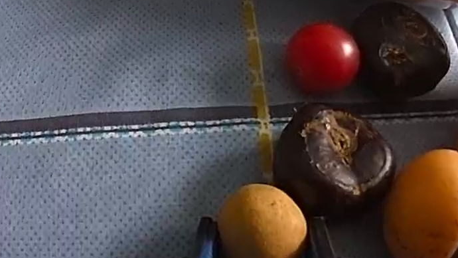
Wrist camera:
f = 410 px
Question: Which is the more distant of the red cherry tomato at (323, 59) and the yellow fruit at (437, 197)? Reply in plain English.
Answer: Of the red cherry tomato at (323, 59) and the yellow fruit at (437, 197), the more remote from the camera is the red cherry tomato.

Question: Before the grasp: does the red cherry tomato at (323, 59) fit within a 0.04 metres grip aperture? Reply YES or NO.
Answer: YES

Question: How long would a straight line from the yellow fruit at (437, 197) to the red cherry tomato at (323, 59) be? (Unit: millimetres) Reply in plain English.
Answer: A string stretched from the yellow fruit at (437, 197) to the red cherry tomato at (323, 59) would measure 61 millimetres.

